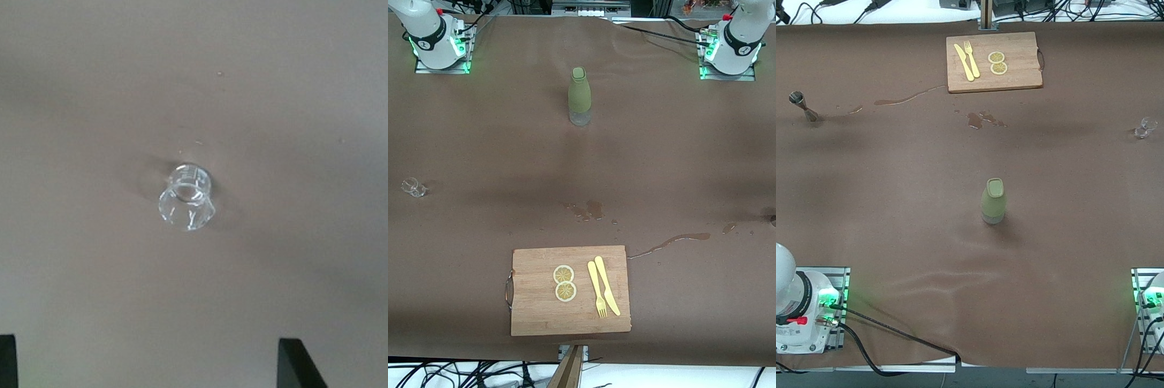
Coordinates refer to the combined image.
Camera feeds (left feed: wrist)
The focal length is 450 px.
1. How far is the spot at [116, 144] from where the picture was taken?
44.9cm
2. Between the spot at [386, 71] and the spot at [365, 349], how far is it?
31.6cm
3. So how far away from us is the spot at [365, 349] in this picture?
52.4cm
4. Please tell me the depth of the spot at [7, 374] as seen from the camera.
14.3cm
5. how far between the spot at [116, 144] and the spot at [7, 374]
32.5cm
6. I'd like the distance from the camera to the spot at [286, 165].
44.2cm
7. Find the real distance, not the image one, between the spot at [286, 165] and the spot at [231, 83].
9.7cm
